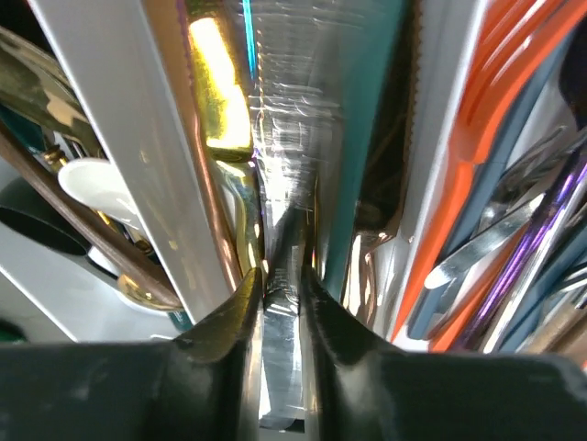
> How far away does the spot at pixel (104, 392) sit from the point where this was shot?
3.0 cm.
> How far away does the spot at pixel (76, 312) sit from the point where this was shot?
19.1 cm.
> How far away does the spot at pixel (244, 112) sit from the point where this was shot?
9.9 cm.
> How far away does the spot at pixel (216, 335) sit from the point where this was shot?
7.9 cm.
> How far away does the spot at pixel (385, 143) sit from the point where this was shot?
9.7 cm.
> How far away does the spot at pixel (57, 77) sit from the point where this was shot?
8.9 cm.
